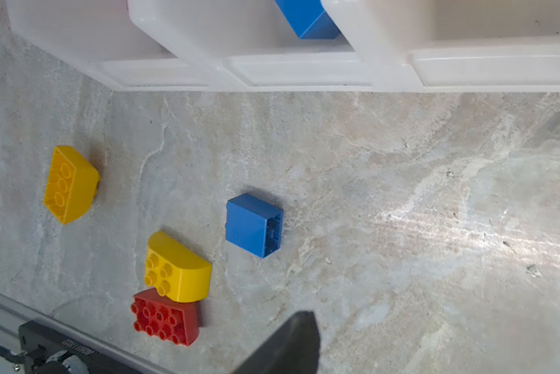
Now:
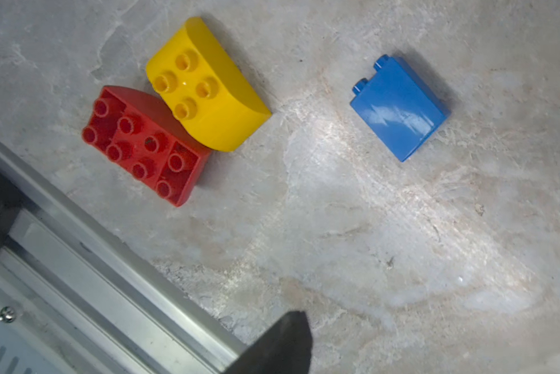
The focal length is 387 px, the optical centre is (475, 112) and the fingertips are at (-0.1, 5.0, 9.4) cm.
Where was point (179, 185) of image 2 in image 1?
[182, 333]
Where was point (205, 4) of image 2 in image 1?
[159, 221]
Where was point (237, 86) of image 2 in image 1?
[183, 260]
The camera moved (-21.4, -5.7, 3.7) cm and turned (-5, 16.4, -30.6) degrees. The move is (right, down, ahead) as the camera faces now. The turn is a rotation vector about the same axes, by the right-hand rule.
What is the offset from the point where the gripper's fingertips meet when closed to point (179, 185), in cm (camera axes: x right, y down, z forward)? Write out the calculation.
In image 1: (182, 333)
Lens distortion: small
With the camera's turn undone = (182, 333) rotated by (5, -16.4, 30.6) degrees = (-132, 93)
Parallax in x = -132 - 179 = -311 px
Pixels from centre = -132 - 475 = -607 px
Depth = (focal length * move right - pixels from centre * move ahead) / parallax = (387 * (-21.4) - (-607) * 3.7) / (-311) = (-8281.8 - (-2245.9)) / (-311) = -6035.9 / (-311) = 19.4 cm
Right of the camera: about -14.9 cm
Down from the camera: about 3.4 cm
From the fingertips = (right, down, depth) - fingertips = (-14.9, 3.4, 19.4) - (-0.1, 5.0, 9.4) = (-14.8, -1.6, 10.0) cm
Is that point where the fingertips would close? no
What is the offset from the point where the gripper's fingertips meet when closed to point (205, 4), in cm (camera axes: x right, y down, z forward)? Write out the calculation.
In image 1: (159, 221)
Lens distortion: small
With the camera's turn undone = (159, 221) rotated by (5, -16.4, 30.6) degrees = (-95, -56)
Parallax in x = -95 - 205 = -300 px
Pixels from centre = -95 - 475 = -570 px
Depth = (focal length * move right - pixels from centre * move ahead) / parallax = (387 * (-21.4) - (-570) * 3.7) / (-300) = (-8281.8 - (-2109)) / (-300) = -6172.8 / (-300) = 20.6 cm
Right of the camera: about -14.4 cm
Down from the camera: about -5.4 cm
From the fingertips = (right, down, depth) - fingertips = (-14.4, -5.4, 20.6) - (-0.1, 5.0, 9.4) = (-14.3, -10.4, 11.2) cm
Is that point where the fingertips would close? no
